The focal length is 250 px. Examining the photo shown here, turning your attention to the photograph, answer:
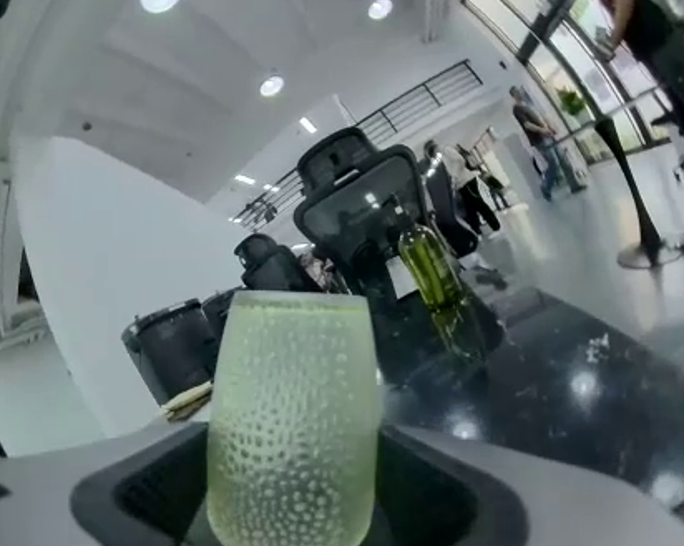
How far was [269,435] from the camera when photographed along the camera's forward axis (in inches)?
2.72

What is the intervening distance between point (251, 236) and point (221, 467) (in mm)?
1364

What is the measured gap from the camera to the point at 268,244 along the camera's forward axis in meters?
1.32

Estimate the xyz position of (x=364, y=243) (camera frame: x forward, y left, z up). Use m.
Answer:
(1.053, -0.093, 0.123)

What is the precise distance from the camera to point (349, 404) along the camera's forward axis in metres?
0.08

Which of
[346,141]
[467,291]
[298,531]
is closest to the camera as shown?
[298,531]

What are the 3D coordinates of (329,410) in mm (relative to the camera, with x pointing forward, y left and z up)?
(76, 3, -45)

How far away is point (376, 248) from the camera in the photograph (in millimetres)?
1059

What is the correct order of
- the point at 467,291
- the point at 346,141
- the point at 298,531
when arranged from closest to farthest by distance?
the point at 298,531 < the point at 467,291 < the point at 346,141

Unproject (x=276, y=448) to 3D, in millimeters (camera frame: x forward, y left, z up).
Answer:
(68, 19, -57)

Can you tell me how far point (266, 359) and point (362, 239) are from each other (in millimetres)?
987

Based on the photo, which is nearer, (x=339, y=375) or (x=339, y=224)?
(x=339, y=375)

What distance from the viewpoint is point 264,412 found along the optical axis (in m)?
0.07

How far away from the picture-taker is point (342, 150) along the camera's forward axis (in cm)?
88.9

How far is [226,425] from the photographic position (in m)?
0.07

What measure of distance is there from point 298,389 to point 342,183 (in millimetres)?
909

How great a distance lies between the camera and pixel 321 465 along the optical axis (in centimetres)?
6.9

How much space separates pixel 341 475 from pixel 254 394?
1.60 inches

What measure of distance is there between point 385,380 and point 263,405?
8.74 inches

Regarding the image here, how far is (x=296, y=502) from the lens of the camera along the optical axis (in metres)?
0.06

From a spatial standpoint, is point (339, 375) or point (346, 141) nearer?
point (339, 375)
